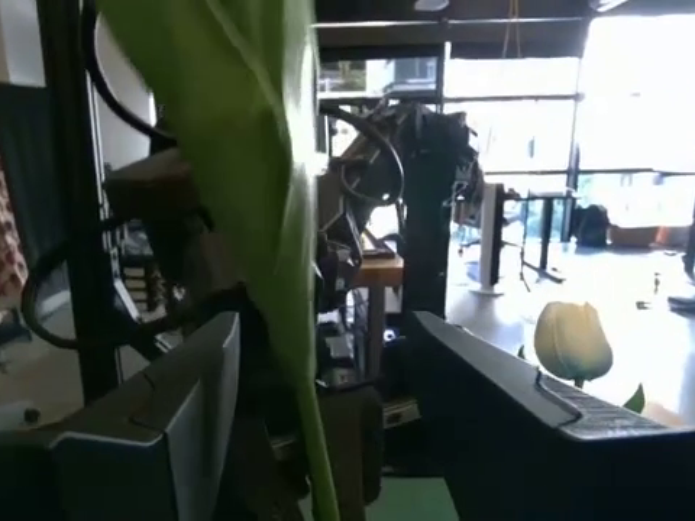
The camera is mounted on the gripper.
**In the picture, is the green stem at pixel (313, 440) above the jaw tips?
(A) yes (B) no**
B

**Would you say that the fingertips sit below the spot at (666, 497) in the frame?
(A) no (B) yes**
A

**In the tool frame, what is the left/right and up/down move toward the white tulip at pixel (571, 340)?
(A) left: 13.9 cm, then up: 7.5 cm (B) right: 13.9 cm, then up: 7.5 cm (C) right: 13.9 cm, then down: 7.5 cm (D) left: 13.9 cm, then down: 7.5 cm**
C

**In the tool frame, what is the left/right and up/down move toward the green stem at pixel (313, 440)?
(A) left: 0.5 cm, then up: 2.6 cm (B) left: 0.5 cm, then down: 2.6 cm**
B

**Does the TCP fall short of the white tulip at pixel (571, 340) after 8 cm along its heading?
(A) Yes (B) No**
A

